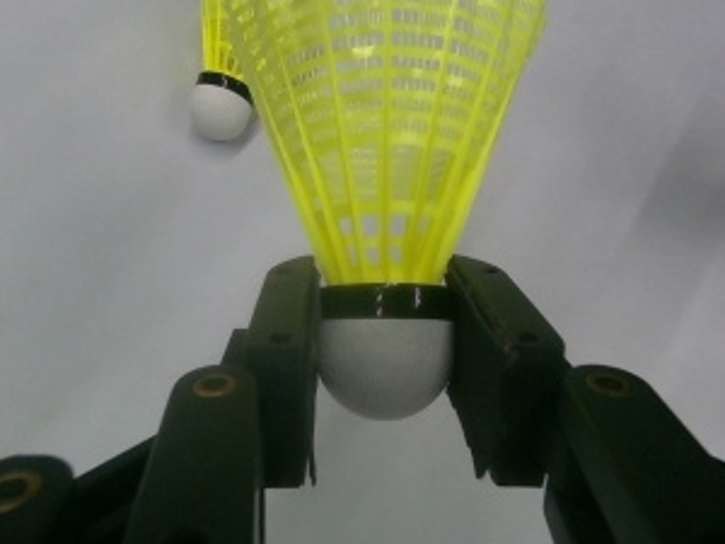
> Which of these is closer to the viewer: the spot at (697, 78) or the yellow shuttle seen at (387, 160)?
the yellow shuttle seen at (387, 160)
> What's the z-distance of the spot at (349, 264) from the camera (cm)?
8.2 cm
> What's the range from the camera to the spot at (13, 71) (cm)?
22.1 cm
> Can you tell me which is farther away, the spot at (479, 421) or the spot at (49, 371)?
the spot at (49, 371)
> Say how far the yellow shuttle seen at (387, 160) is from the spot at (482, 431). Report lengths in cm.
4.4 cm
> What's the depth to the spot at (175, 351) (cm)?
20.3 cm
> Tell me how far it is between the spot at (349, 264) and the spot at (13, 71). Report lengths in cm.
22.4 cm
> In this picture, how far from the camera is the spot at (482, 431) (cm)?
8.3 cm
